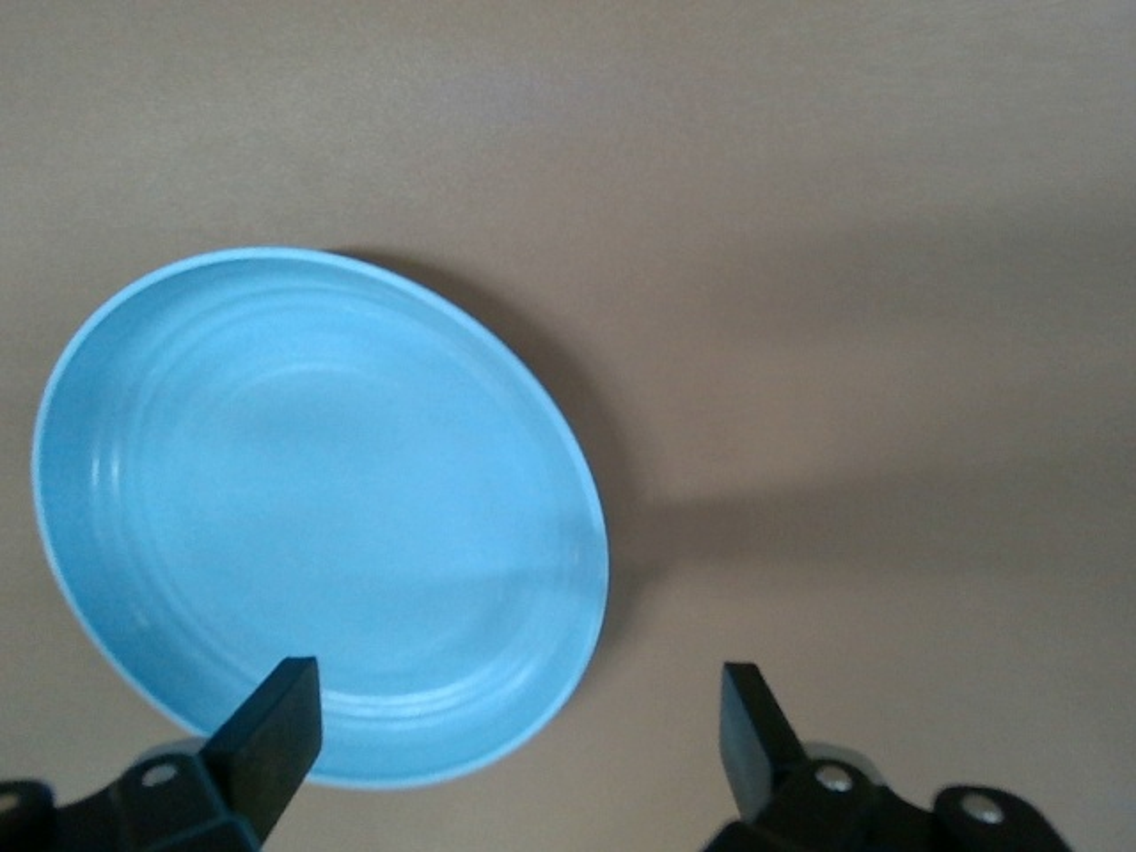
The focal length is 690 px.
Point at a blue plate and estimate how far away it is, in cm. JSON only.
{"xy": [293, 460], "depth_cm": 24.0}
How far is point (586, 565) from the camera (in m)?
0.229
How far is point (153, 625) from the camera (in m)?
0.262
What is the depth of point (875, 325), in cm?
20.9
